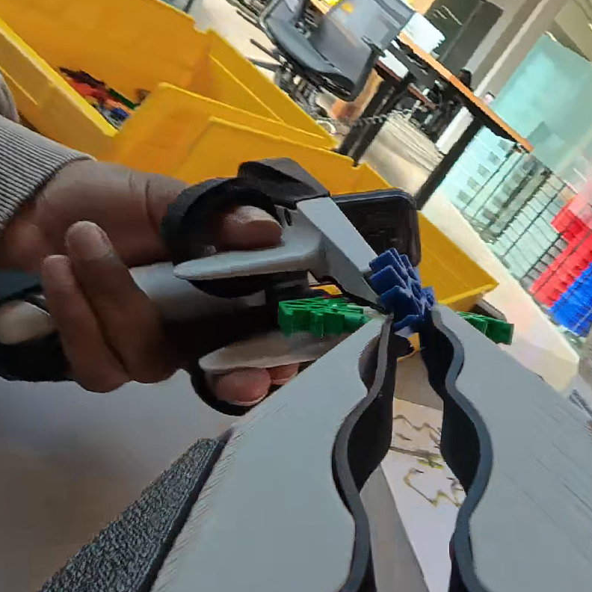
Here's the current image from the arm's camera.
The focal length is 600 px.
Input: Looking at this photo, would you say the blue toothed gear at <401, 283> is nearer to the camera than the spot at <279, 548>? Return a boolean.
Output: False
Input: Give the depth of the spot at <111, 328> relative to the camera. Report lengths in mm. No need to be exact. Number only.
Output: 240
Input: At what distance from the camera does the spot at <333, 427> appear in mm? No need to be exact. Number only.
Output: 96
